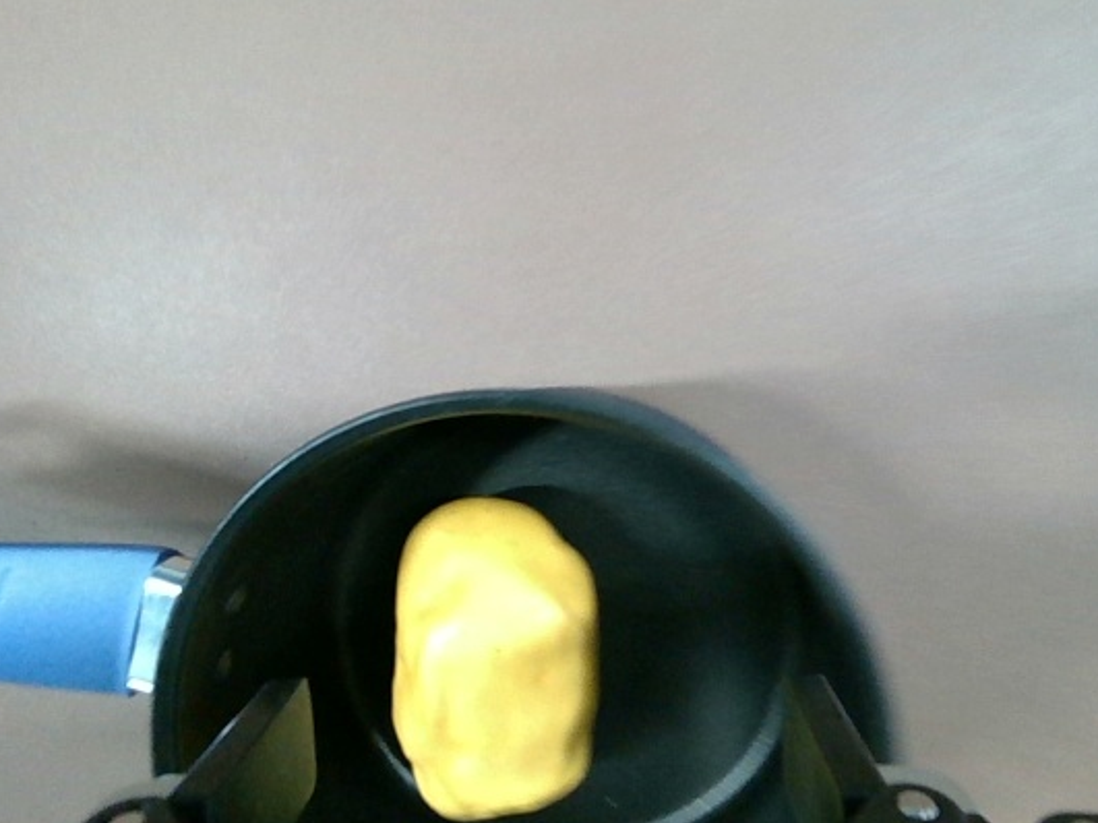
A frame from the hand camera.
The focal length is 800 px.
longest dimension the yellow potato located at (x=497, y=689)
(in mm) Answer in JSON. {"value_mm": 78}
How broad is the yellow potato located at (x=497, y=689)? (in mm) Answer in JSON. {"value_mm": 50}
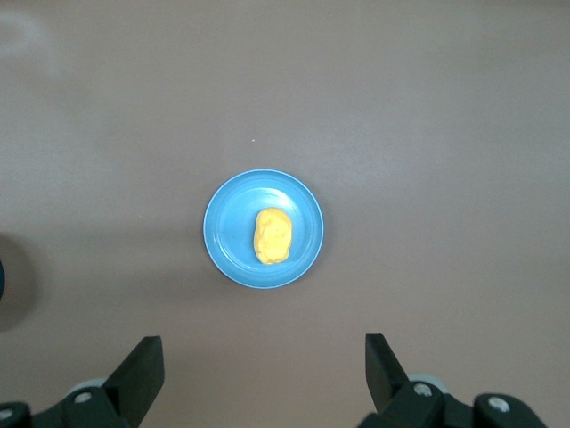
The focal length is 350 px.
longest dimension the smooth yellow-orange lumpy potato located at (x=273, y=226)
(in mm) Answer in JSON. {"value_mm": 89}
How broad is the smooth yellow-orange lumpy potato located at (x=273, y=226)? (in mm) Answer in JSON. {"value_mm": 61}
